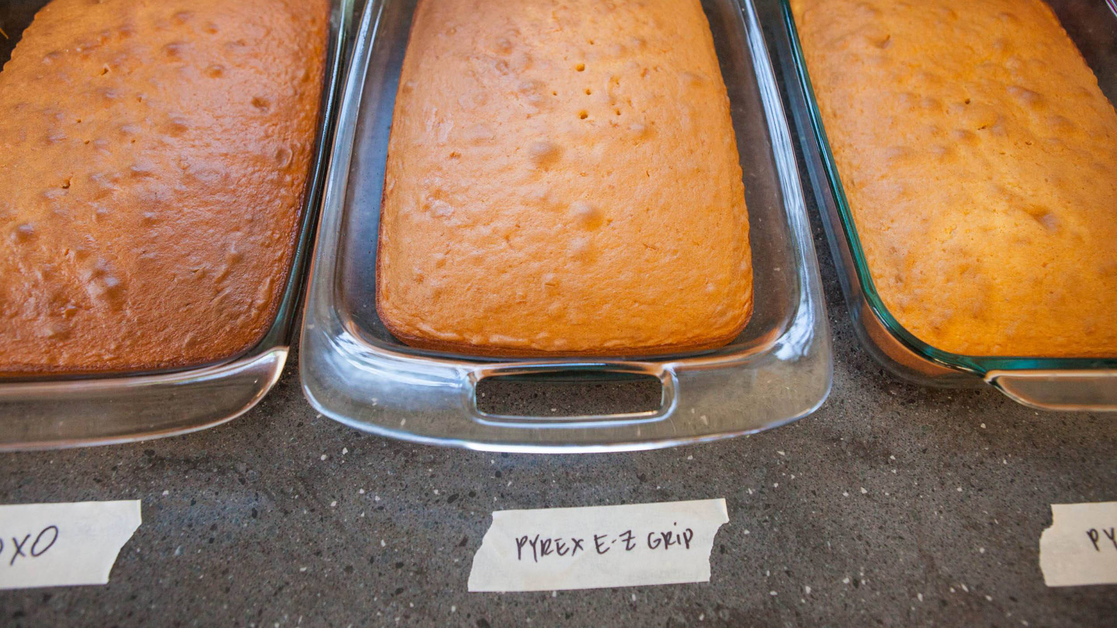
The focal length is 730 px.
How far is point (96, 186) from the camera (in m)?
0.357
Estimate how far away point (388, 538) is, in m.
0.349
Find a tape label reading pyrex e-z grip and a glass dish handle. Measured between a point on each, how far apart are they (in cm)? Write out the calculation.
Tape label reading pyrex e-z grip: at (599, 546), depth ≈ 34.3 cm
Glass dish handle: at (577, 369), depth ≈ 33.8 cm
Gap in the image plane ≈ 8.4 cm
Depth gap = 34.3 − 33.8 = 0.5 cm
Distance = √(gap in the image plane² + depth gap²) = √(8.4² + 0.5²) = 8.4 cm
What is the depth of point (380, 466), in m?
0.367
